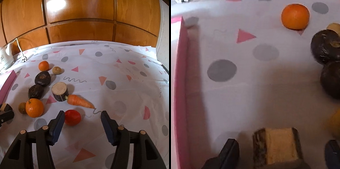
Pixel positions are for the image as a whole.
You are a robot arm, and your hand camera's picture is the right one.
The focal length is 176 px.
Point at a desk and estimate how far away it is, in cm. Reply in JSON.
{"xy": [237, 45], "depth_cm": 19.8}
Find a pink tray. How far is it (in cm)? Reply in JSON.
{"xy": [182, 79], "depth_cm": 14.7}
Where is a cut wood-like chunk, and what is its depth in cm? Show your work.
Location: (277, 151)
Edge pixels: (253, 152), (301, 150)
Span in the image = sqrt((301 - 253)^2 + (152 - 150)^2) = 48 px
Real span: about 3.0 cm
Depth = focal length * real span / span in the image = 176 * 3.0 / 48 = 11.0 cm
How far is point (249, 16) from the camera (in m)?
0.239
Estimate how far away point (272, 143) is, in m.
0.105
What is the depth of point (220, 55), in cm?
18.4
